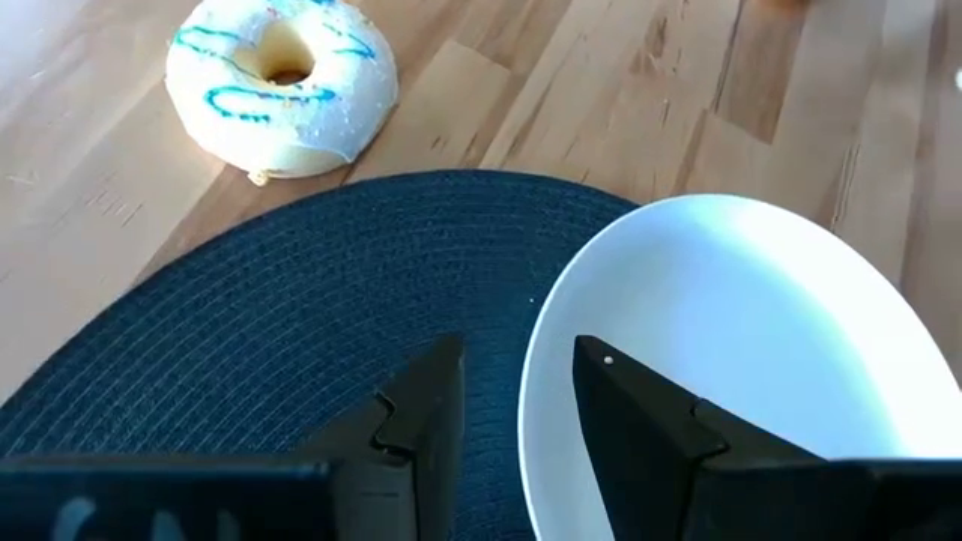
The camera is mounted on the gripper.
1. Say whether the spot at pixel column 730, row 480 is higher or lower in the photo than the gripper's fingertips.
In the photo, the spot at pixel column 730, row 480 appears lower than the gripper's fingertips.
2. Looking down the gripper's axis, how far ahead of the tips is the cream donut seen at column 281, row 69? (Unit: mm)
Approximately 115 mm.
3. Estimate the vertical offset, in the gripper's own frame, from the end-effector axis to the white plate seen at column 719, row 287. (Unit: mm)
Move the gripper 26 mm down.
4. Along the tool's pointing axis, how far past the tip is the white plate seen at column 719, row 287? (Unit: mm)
112 mm more.
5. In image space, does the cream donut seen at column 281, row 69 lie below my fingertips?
No.
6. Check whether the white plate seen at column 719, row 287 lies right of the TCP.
yes
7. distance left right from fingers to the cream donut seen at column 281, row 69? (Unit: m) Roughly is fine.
Just about 0.09 m to the left.
